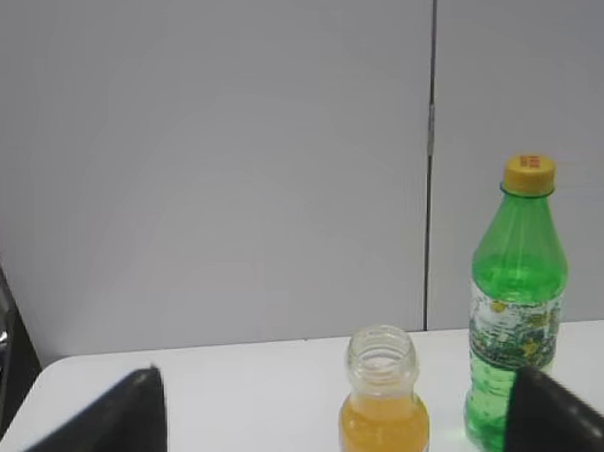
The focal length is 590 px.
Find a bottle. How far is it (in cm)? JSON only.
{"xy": [385, 419], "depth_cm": 32.9}
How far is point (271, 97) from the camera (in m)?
0.491
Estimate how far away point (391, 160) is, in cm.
52.5
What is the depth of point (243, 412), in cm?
53.4
